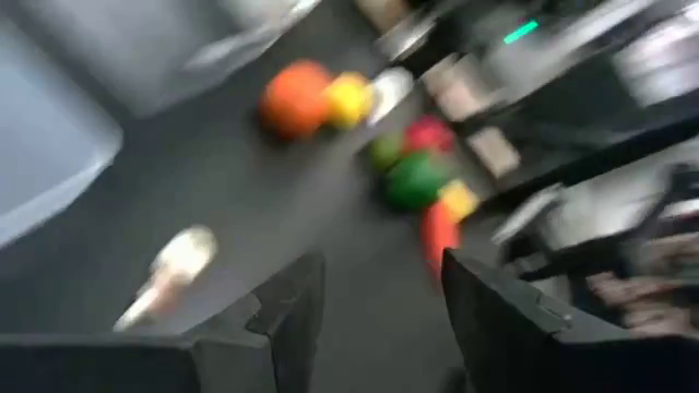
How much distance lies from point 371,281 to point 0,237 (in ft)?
1.099

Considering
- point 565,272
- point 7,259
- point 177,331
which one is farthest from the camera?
point 565,272

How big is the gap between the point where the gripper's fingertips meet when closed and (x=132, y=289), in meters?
0.247

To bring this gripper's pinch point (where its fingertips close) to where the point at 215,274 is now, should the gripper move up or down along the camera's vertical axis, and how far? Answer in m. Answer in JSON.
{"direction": "down", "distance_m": 0.048}

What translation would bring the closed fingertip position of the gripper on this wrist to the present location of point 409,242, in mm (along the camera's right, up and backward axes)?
(71, -42, -397)

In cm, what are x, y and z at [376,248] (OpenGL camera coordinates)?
(3.1, -6.3, -45.9)

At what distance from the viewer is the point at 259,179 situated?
0.382 m

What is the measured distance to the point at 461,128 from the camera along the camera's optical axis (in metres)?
0.751

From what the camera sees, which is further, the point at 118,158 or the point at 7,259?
the point at 118,158

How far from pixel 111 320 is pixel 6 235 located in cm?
8.8

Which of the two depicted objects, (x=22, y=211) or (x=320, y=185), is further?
(x=320, y=185)

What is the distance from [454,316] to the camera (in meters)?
0.096

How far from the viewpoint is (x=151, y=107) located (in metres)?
0.333

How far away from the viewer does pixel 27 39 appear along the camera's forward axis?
28.7cm

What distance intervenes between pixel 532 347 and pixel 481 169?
0.733m

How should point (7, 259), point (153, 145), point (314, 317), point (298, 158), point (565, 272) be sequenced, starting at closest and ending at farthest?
point (314, 317), point (7, 259), point (153, 145), point (298, 158), point (565, 272)

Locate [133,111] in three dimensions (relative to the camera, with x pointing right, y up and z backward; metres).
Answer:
(-0.200, 0.081, -0.321)

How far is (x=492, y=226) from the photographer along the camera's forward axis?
0.690 meters

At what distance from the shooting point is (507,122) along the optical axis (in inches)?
28.07

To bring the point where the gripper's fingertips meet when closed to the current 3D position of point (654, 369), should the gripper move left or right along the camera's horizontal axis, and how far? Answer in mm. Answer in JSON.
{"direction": "right", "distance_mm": 23}

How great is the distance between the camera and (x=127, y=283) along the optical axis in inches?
10.62

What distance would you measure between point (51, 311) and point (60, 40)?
0.748 ft

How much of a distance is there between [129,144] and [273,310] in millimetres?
310

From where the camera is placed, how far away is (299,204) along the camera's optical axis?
0.405 metres

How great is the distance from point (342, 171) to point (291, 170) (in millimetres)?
82

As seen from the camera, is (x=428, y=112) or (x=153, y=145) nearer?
(x=153, y=145)

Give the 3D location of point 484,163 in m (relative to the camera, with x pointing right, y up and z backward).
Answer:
(0.287, 0.080, -0.769)
